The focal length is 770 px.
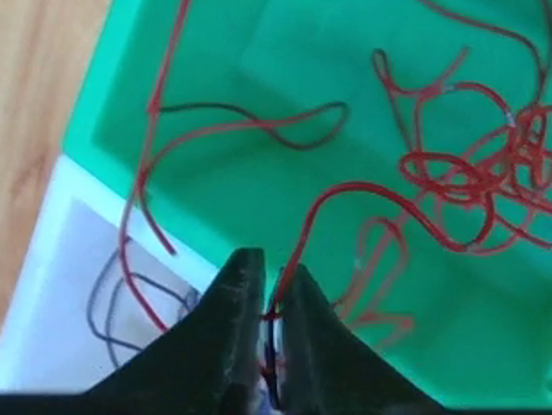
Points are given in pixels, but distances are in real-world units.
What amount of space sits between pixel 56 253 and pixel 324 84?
0.112 meters

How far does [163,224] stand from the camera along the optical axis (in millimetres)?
234

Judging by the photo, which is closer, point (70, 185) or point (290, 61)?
point (70, 185)

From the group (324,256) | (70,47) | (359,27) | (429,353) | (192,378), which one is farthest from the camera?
(70,47)

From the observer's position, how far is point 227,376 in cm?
8.7

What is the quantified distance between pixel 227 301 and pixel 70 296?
0.172 metres

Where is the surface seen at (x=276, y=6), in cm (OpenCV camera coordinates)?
(0.0, -7.4, 28.1)

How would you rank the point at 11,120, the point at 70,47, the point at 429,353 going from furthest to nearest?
the point at 11,120 > the point at 70,47 > the point at 429,353

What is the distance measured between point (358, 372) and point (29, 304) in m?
0.207

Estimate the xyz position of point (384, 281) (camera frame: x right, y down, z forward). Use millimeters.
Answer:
(35, 24, 250)

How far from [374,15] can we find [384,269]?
0.088m

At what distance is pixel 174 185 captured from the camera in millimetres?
244

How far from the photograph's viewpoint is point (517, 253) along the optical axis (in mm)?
264

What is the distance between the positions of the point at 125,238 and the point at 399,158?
0.100 m

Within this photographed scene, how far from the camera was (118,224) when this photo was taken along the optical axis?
244 millimetres

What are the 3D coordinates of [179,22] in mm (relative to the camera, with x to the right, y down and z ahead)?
(-27, -52, 215)

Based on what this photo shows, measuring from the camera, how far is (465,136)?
263mm

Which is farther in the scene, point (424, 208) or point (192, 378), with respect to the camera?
point (424, 208)

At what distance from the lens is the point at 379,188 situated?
0.270m

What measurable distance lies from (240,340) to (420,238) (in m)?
0.185

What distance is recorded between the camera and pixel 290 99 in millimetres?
289

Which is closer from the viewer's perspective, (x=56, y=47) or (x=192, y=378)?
(x=192, y=378)

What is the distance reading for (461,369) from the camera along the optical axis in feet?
0.733
